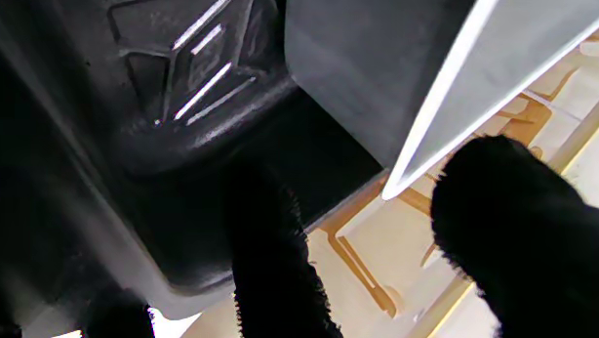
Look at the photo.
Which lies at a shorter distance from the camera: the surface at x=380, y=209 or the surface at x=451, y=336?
The surface at x=451, y=336.

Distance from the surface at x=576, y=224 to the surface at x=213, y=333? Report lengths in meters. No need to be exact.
0.79 m.

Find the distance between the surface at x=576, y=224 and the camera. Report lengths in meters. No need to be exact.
0.08 m.

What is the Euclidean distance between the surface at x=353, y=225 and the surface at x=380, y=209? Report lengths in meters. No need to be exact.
0.05 m.

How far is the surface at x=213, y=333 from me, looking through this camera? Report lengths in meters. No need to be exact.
0.81 m.

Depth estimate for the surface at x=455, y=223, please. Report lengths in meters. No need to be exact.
0.09 m.

